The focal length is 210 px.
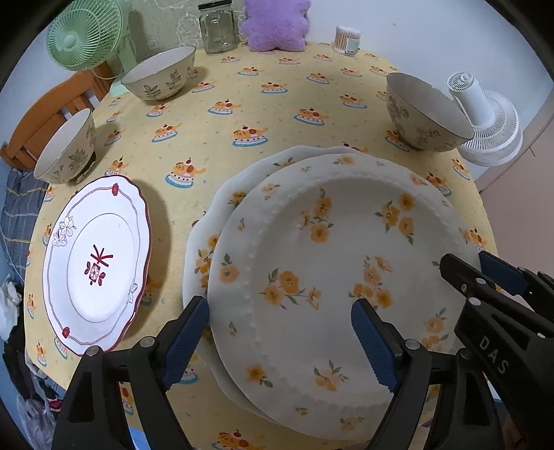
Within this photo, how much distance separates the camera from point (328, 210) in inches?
5.40

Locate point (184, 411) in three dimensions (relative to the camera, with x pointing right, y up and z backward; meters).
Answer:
(-0.078, -0.139, -0.121)

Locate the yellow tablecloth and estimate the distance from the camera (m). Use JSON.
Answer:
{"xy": [242, 103], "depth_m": 0.237}

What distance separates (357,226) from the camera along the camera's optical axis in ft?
0.46

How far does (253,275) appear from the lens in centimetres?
11.3

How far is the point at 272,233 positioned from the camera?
0.12 metres

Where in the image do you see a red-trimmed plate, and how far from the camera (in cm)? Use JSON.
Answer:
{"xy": [97, 262], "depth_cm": 15.6}

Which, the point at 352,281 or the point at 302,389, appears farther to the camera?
the point at 352,281

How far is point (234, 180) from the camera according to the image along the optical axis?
5.86 inches

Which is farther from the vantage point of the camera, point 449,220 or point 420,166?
point 420,166

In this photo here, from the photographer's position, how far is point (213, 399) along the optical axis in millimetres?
127

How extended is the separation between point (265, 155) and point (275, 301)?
0.15m

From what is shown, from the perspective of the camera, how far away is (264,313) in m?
0.11

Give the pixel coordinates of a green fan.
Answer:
(82, 35)

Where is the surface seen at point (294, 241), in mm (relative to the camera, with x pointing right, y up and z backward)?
(10, 0, -132)

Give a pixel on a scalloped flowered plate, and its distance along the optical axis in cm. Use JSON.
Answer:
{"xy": [221, 207], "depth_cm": 14.0}

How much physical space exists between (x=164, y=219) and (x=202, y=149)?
0.292 feet

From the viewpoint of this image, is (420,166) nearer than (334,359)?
No

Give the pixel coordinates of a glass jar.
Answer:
(217, 27)

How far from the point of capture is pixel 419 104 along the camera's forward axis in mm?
198

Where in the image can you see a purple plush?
(273, 24)

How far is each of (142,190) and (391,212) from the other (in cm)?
23.7

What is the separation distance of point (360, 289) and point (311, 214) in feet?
0.20
